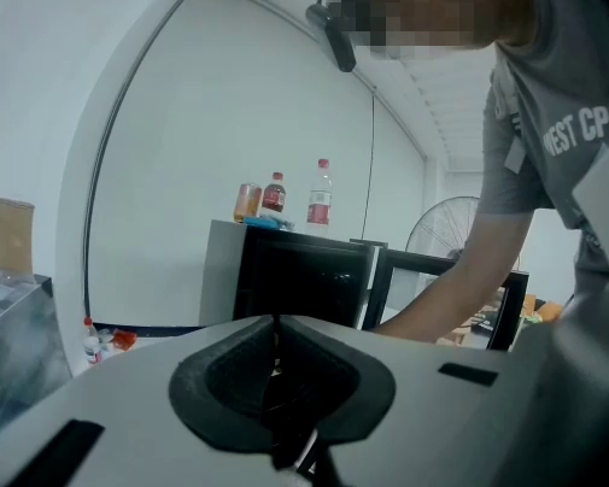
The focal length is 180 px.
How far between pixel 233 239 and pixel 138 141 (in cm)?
69.0

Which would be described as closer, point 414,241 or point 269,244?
point 269,244

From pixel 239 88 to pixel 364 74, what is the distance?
49.56 inches

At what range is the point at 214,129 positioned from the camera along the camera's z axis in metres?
0.656

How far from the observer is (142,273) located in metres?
0.598

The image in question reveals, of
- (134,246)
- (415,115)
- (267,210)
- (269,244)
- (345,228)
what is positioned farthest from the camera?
(415,115)

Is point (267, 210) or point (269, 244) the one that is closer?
point (269, 244)

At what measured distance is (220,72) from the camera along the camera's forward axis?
59.5 cm

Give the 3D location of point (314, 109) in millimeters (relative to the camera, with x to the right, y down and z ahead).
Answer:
(82, -827, 959)

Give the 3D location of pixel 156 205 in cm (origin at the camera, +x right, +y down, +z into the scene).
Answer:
(-60.5, -14.7, 58.9)

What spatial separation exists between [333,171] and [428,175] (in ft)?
6.785

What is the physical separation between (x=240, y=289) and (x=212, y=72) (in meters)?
0.983

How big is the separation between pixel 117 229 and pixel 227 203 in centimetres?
49.6

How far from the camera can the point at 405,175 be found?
189.2 centimetres

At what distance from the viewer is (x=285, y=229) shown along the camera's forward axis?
0.403 m

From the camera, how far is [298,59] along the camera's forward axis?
2.691 ft

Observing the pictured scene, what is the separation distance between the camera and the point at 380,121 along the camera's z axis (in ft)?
4.727

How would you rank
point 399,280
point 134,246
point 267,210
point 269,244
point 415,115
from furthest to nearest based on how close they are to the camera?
point 415,115 → point 134,246 → point 399,280 → point 267,210 → point 269,244

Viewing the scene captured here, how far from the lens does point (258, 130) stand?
78.2 centimetres

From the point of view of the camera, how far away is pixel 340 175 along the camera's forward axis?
3.882 feet

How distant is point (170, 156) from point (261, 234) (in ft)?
2.159

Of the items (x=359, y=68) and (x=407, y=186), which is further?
(x=407, y=186)

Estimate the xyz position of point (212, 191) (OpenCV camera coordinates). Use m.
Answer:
(-0.404, -0.231, 0.718)
